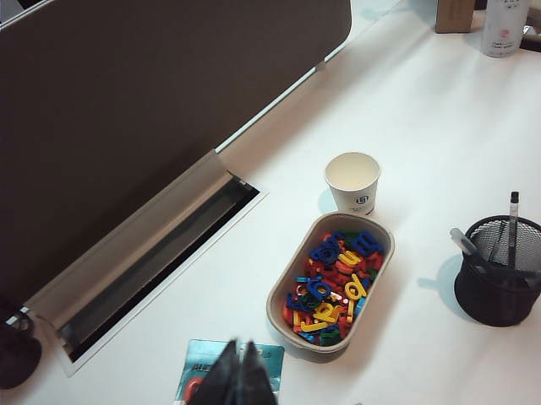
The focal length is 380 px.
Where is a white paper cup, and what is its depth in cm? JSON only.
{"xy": [352, 181], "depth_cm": 53.4}
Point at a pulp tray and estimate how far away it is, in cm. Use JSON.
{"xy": [283, 292], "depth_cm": 48.8}
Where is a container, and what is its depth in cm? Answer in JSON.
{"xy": [499, 274], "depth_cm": 39.4}
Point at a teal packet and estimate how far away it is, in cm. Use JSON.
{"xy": [198, 372], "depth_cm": 48.6}
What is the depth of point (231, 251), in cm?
59.0
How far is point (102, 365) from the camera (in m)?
0.526
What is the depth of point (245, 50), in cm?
64.4
